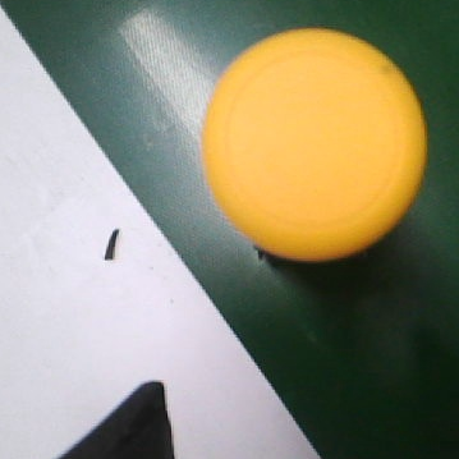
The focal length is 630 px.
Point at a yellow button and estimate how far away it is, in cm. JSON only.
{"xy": [315, 125], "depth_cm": 8.1}
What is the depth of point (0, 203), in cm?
24.9
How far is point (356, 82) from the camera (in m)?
0.080
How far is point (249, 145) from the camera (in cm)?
8.1
